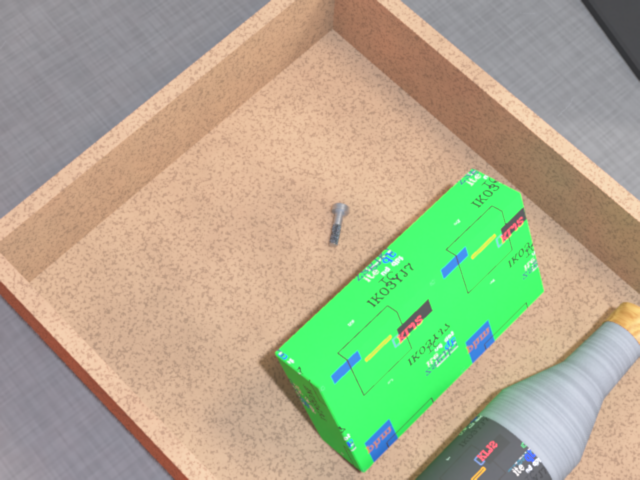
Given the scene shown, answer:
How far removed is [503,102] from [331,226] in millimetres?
136

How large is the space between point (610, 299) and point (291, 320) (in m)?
0.204

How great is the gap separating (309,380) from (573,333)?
201 millimetres

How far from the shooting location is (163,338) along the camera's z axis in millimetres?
714

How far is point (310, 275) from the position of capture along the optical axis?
734 mm

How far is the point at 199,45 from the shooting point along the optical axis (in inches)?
31.54

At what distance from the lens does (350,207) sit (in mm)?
753

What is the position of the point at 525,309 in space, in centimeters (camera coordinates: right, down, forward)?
(12.7, 4.3, 71.1)

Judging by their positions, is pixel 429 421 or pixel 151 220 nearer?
pixel 429 421

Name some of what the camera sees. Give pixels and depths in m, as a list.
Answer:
- box [415, 319]: 0.636 m

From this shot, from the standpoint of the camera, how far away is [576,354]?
67.7 centimetres

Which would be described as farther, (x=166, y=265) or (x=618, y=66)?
(x=618, y=66)

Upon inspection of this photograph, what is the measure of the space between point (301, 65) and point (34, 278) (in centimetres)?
23.1

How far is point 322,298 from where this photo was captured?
2.388 ft

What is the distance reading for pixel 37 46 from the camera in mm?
797

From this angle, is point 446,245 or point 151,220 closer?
point 446,245

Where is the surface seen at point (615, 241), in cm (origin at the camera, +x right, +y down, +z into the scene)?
(18.3, 0.1, 71.2)

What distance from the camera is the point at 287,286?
2.396ft
